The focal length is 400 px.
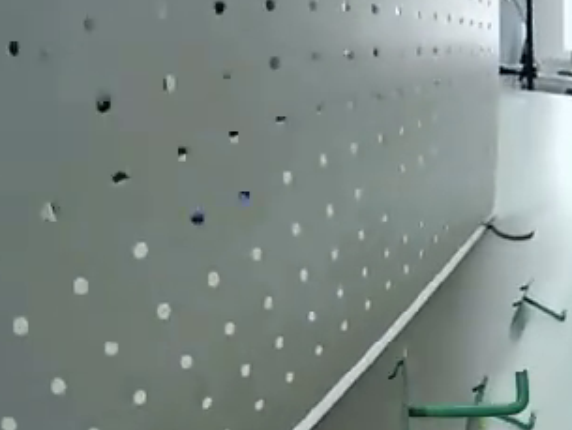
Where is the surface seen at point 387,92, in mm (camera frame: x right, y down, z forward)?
(57, -74, 226)

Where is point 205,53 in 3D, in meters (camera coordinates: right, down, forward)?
(-0.033, -0.059, 0.138)

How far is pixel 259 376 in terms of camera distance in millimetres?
190

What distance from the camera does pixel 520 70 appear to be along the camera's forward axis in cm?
175.8

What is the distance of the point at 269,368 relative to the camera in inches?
7.67

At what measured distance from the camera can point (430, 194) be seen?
29.5 centimetres

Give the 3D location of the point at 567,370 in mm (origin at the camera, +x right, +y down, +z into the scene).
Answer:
(192, 109, 210)

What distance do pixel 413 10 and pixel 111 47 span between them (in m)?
0.195

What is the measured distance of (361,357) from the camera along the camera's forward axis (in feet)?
0.859

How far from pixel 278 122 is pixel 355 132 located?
0.056m

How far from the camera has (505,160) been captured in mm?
644

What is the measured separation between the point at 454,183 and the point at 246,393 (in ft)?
0.828

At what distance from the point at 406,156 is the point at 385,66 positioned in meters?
0.067

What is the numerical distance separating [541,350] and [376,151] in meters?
0.191

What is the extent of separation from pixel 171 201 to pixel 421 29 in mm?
200

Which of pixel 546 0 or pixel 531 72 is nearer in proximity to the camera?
pixel 531 72

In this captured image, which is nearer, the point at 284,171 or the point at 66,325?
the point at 66,325

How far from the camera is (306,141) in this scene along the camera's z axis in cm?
18.7

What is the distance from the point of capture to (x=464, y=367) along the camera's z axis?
24.3cm

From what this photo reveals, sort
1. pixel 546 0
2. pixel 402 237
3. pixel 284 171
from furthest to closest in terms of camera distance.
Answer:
pixel 546 0, pixel 402 237, pixel 284 171

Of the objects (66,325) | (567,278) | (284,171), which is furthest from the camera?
(567,278)

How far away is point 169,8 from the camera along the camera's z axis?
0.123 metres

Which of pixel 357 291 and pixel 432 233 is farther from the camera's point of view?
pixel 432 233
